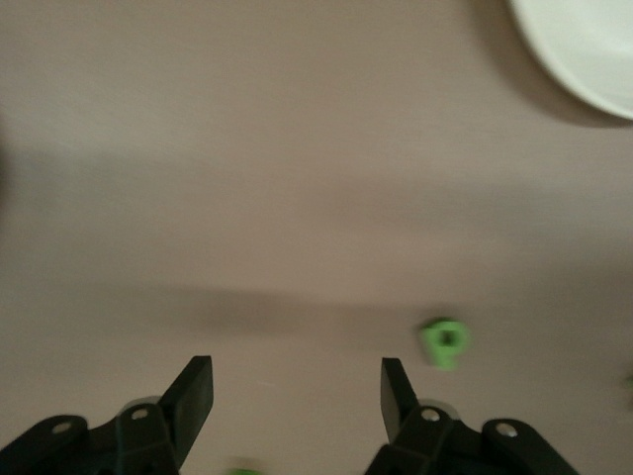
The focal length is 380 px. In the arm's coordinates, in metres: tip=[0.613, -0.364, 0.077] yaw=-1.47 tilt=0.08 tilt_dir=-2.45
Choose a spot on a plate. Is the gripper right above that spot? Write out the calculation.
Plate: at (581, 39)
Where the gripper would land: (297, 319)
Error right in the picture ≈ 0.161 m
Error up in the picture ≈ 0.163 m
Picture right, in the arm's axes = (cos(yaw), sin(yaw)) = (cos(-1.47), sin(-1.47)) = (0.101, -0.995)
Picture up, in the arm's axes = (-sin(yaw), cos(yaw)) = (0.995, 0.101)
Move = error right × picture right + error up × picture up = 0.161 × (0.101, -0.995) + 0.163 × (0.995, 0.101) = (0.178, -0.144) m
New position = tip + move = (0.613, -0.364) + (0.178, -0.144) = (0.791, -0.508) m
Distance to move = √(0.178² + (-0.144)²) = 0.229 m
Lined up (within 0.02 m)? 0.229 ≥ 0.02, so no
